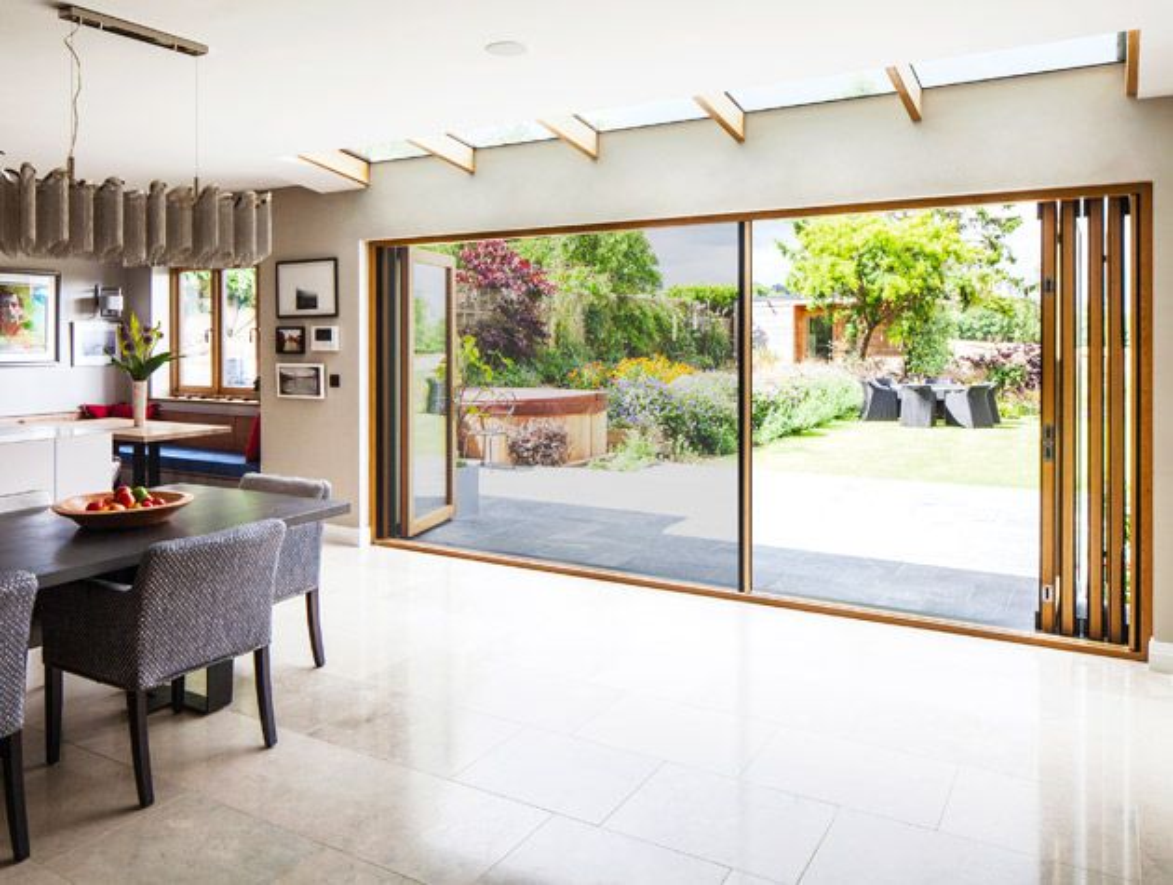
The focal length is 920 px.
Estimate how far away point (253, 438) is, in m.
7.184
